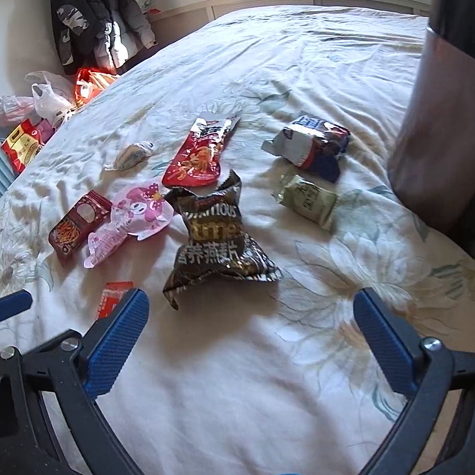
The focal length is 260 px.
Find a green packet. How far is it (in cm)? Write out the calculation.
Location: (307, 198)
Edge pixels: (282, 188), (331, 212)
Apparent size = √((331 - 282)² + (212 - 188)²) = 55 px
Real size ≈ 4.4 cm
Distance = focal length × real size / apparent size = 260 × 4.4 / 55 = 20.8 cm
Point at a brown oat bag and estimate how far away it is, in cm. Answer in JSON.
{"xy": [217, 237], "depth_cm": 16.2}
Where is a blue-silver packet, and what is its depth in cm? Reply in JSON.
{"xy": [309, 141], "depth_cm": 22.5}
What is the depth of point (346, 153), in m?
0.258
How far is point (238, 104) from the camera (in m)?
0.342
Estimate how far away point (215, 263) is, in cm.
15.7
